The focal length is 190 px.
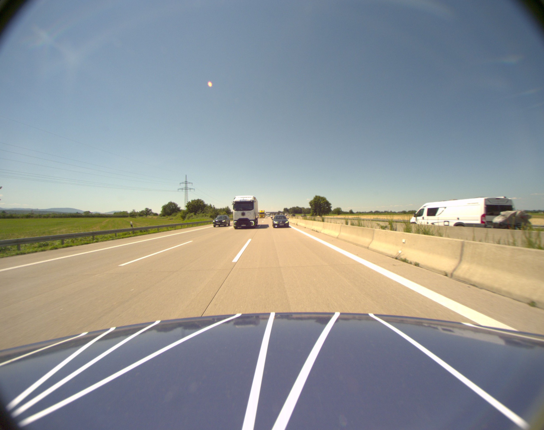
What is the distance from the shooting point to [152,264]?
6897mm

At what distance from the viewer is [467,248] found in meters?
6.12

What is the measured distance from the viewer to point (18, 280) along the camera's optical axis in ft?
18.2

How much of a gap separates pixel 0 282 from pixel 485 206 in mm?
21371

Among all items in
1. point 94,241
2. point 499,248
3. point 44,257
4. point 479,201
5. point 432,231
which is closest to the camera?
point 499,248

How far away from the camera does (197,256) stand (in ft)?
26.4

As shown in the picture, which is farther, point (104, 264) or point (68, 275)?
point (104, 264)

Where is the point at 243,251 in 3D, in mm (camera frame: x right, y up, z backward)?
(-1349, -1574, -8678)

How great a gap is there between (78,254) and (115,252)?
1608 millimetres

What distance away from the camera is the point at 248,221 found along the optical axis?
854 inches

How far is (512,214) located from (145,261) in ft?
58.6

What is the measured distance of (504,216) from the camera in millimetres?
10404

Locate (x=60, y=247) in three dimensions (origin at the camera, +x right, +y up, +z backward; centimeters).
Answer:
(-1246, -177, -1119)

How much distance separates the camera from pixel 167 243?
12.5m

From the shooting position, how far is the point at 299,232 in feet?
53.6

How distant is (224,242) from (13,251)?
40.2 ft

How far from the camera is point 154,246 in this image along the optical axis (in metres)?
11.3

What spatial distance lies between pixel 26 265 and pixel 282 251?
33.0ft

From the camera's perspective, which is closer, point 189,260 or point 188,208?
point 189,260

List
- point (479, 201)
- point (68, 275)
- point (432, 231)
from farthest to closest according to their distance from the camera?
1. point (479, 201)
2. point (432, 231)
3. point (68, 275)

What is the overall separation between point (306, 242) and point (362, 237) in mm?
3206

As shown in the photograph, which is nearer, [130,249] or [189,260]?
[189,260]

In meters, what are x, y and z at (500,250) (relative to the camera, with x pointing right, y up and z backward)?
(6.06, -0.88, -5.08)
